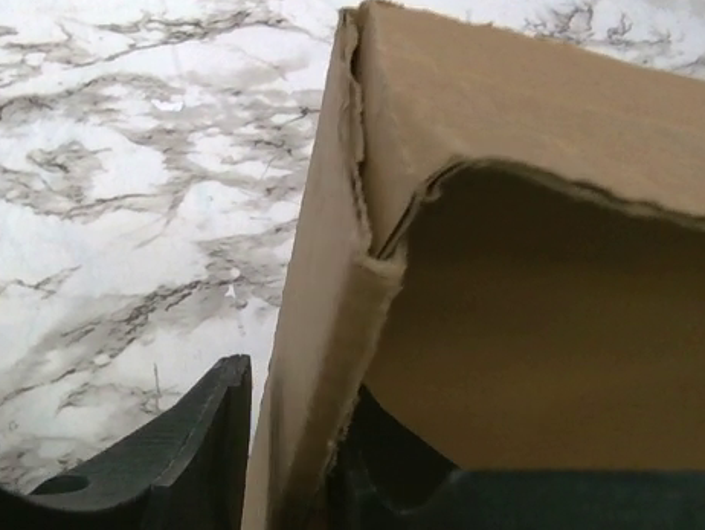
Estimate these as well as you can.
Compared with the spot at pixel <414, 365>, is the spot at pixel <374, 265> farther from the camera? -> nope
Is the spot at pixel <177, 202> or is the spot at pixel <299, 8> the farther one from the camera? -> spot at pixel <299, 8>
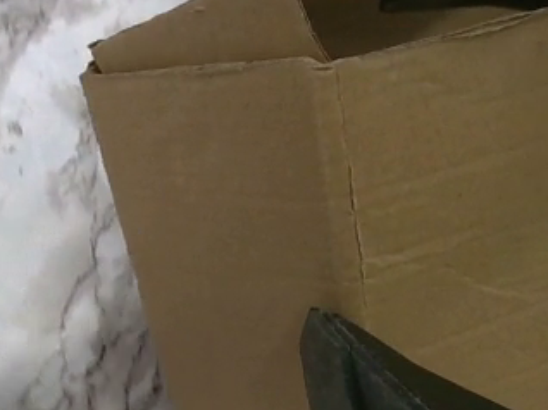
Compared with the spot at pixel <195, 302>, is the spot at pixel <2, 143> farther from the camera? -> yep
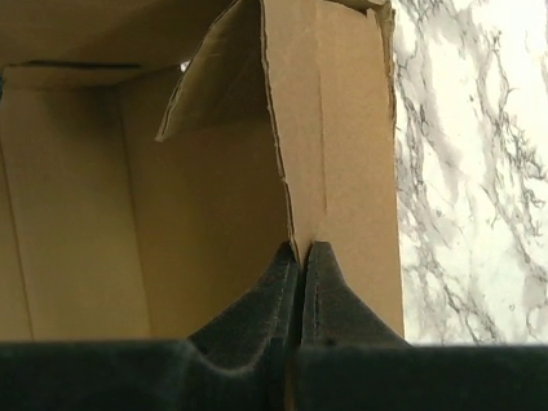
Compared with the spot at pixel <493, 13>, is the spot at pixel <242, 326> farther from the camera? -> nope
